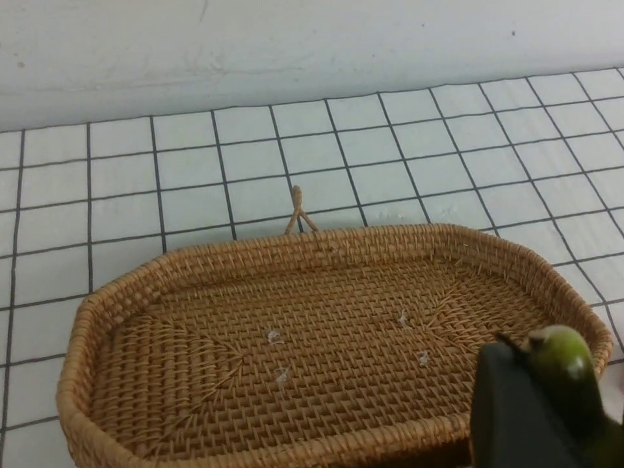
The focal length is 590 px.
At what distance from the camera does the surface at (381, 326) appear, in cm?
It's about 35.7 cm away.
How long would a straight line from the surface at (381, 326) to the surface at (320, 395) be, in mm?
Best guess: 65 mm.
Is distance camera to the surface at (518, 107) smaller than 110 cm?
yes
